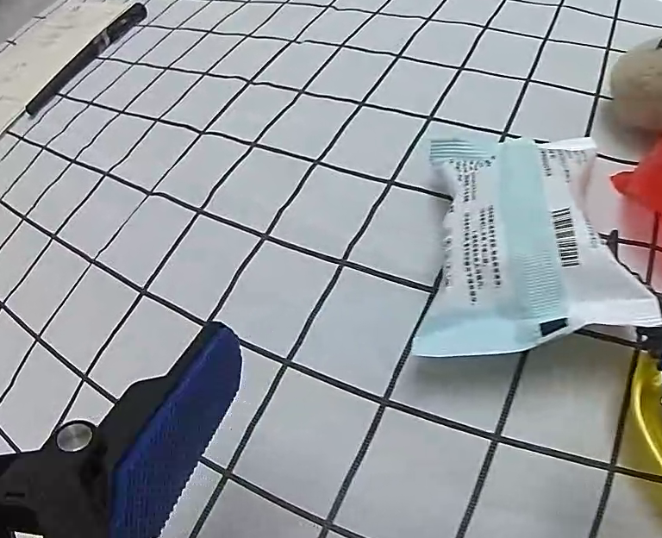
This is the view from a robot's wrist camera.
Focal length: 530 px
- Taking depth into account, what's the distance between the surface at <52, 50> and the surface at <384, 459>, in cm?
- Around 42.2 cm.
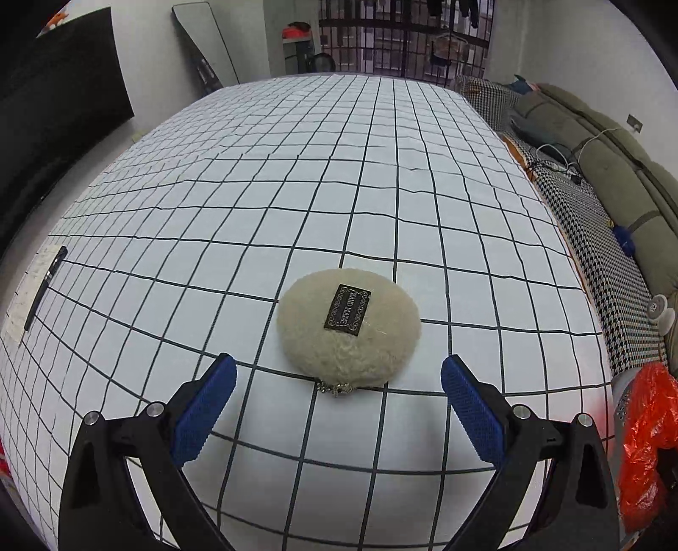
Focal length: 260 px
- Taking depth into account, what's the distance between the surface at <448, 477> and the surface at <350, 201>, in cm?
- Around 22.8 cm.
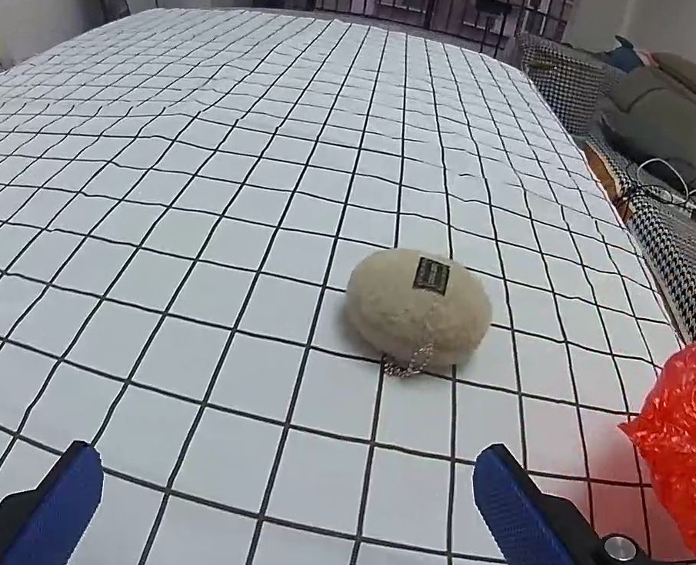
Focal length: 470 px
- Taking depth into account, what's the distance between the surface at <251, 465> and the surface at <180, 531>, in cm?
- Around 4.2 cm.
